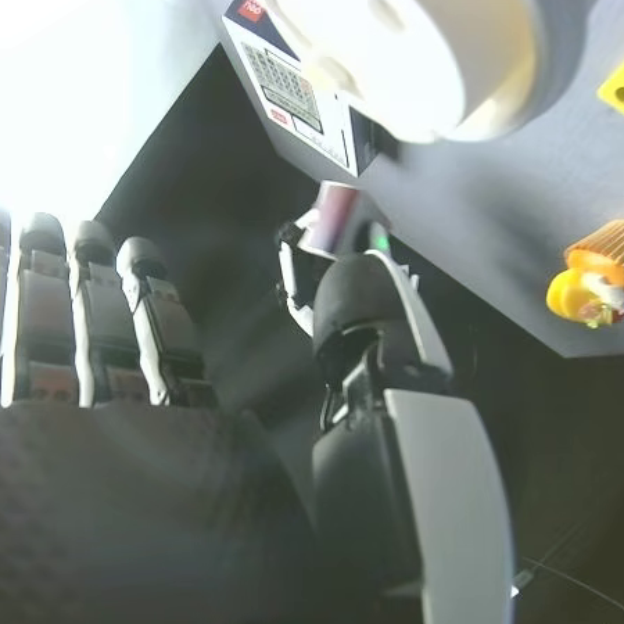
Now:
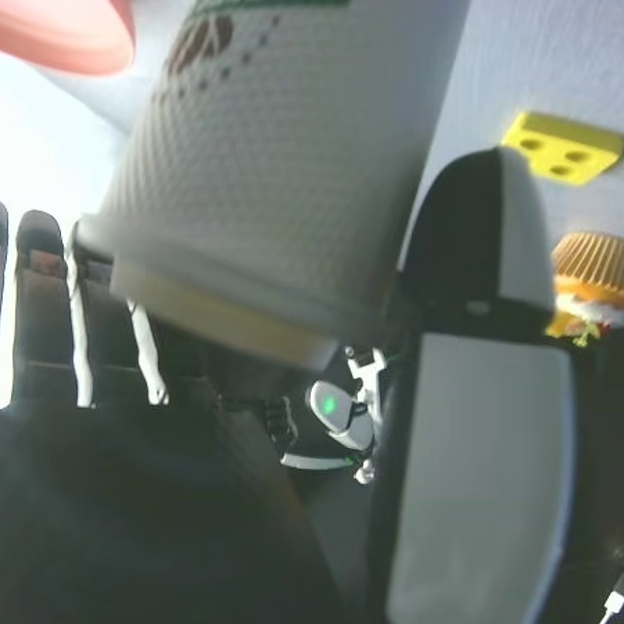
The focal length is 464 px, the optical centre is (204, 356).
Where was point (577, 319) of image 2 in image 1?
[597, 301]
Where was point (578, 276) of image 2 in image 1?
[615, 258]
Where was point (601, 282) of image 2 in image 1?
out of view
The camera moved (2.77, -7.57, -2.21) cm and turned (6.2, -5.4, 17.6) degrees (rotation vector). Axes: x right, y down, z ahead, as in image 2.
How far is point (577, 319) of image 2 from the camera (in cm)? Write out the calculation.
Same point in image 1: (597, 301)
Lens distortion: too large to triangulate
Depth ≈ 36.5 cm
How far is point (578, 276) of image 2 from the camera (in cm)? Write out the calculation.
Same point in image 1: (615, 258)
Lens distortion: too large to triangulate
Depth ≈ 35.2 cm
